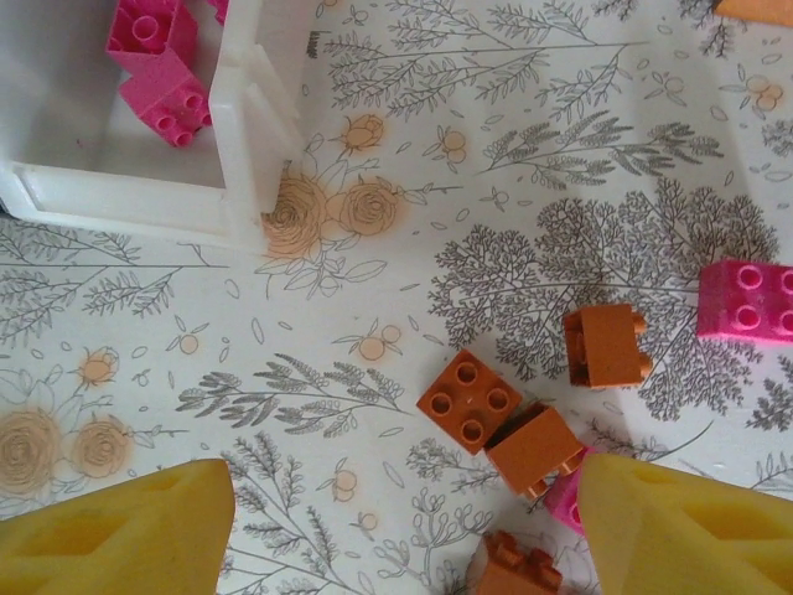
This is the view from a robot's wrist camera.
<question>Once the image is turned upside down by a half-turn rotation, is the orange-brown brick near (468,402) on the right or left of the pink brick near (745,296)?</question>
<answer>right</answer>
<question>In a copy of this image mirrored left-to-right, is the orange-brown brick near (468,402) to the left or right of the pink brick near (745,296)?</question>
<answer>right</answer>
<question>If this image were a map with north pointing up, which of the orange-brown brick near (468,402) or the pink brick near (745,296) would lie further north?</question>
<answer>the pink brick</answer>
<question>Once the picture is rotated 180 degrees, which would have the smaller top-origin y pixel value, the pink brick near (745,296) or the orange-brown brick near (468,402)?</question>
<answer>the orange-brown brick</answer>
